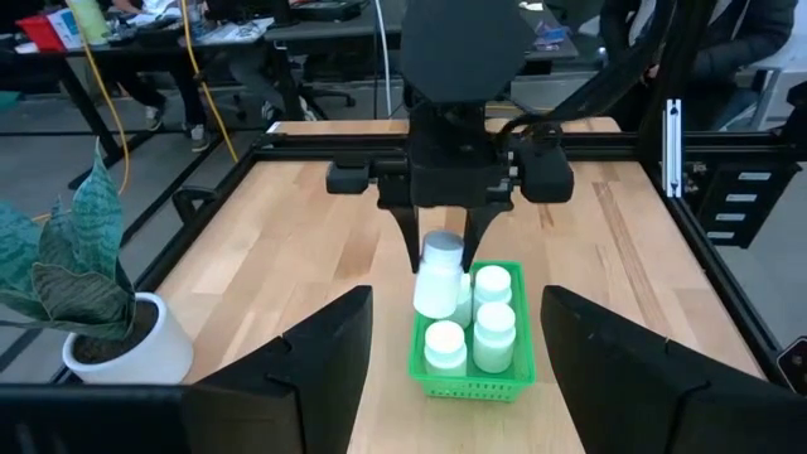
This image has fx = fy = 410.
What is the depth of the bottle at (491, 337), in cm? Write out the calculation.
Actual span ~ 3.9 cm
Opposite edges: (473, 337), (515, 337)
Apparent span = 515 - 473 = 42 px
Distance from the camera = focal length * actual span / apparent span = 410 * 3.9 / 42 = 38.1 cm
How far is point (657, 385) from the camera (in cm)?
6.0
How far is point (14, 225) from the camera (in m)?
0.34
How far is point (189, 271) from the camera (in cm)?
57.9
